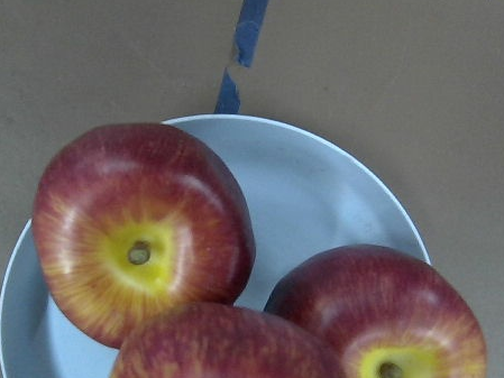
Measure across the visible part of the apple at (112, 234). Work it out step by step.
Physical size ≈ 6.8 cm
Edges: (40, 263), (238, 186)
Size in pixels = sqrt((238 - 40)^2 + (263 - 186)^2) = 212 px
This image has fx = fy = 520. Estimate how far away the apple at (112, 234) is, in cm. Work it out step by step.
Depth = focal length * physical size / size in pixels = 520 * 6.8 / 212 = 16.7 cm
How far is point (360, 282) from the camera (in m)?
0.170
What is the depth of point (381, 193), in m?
0.212
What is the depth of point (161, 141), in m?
0.162
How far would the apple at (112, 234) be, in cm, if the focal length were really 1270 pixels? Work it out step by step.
Depth = focal length * physical size / size in pixels = 1270 * 6.8 / 212 = 40.7 cm
